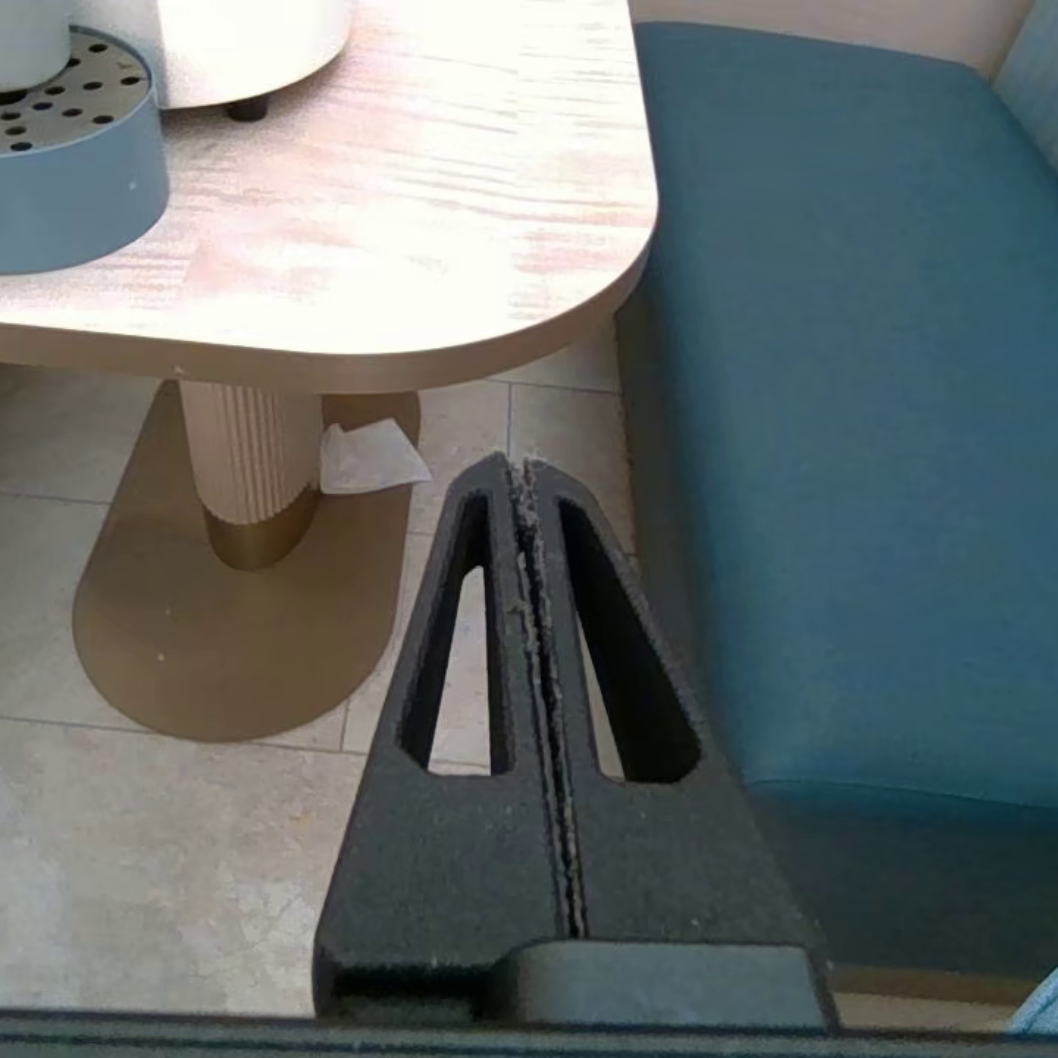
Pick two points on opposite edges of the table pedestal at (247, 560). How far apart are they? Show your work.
Real size ≈ 37.8 cm
Endpoints: (96, 543), (398, 577)
Apparent size = √((398 - 96)² + (577 - 543)²) = 304 px
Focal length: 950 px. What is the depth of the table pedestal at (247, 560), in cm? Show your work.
Distance from the camera = focal length × real size / apparent size = 950 × 37.8 / 304 = 118.1 cm
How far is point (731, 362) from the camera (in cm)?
83.0
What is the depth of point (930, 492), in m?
0.732
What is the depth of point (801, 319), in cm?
87.1
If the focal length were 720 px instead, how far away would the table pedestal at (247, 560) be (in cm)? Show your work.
Distance from the camera = focal length × real size / apparent size = 720 × 37.8 / 304 = 89.5 cm
